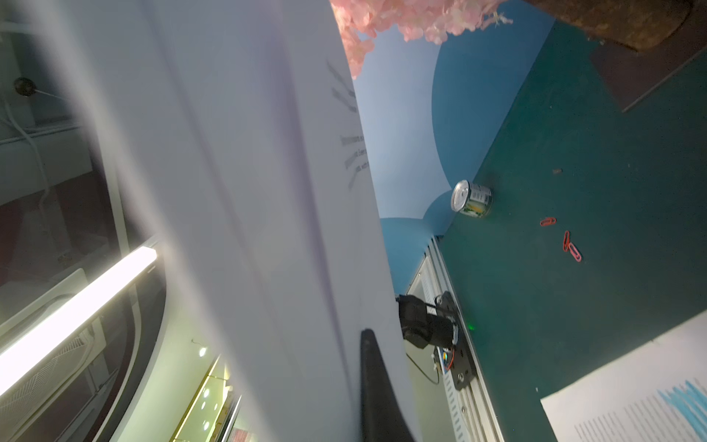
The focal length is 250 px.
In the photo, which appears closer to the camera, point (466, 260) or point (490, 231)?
point (490, 231)

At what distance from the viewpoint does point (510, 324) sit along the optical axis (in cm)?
43.3

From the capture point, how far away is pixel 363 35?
1.019 feet

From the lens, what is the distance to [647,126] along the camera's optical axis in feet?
0.997

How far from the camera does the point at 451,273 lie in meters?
0.675

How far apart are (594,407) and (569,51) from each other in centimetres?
53.1

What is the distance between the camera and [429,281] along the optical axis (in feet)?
2.557

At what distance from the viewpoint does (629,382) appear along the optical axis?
0.261m

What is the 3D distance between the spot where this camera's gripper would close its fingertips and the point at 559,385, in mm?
397

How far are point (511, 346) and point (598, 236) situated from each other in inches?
8.38

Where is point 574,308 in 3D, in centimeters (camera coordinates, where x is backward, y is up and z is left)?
(-33.4, -12.8, -29.7)

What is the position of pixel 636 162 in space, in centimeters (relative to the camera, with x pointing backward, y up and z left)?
(-30.6, 5.0, -35.0)

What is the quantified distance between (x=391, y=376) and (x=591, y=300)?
36.3 cm

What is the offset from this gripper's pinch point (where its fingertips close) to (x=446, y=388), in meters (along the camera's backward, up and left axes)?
(-0.463, -0.331, -0.208)

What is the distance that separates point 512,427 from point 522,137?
49.2 cm

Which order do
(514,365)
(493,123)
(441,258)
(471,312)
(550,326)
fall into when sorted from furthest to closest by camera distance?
(441,258)
(493,123)
(471,312)
(514,365)
(550,326)

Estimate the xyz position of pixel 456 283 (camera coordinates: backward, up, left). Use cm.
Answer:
(-63.7, -18.3, -26.4)

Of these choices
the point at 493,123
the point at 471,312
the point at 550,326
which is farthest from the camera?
the point at 493,123

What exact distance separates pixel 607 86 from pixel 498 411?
0.506 m

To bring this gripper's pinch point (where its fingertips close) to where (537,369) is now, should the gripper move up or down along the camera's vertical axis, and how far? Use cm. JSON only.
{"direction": "down", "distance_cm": 17.3}

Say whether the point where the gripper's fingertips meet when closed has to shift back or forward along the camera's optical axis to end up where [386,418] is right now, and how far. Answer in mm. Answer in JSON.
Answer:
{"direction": "back", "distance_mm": 36}

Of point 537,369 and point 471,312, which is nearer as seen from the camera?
point 537,369

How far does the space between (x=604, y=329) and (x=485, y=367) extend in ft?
0.756

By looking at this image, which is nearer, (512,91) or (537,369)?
(537,369)

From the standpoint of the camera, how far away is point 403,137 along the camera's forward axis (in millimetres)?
710

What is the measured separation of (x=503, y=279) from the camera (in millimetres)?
479

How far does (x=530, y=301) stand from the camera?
0.405 m
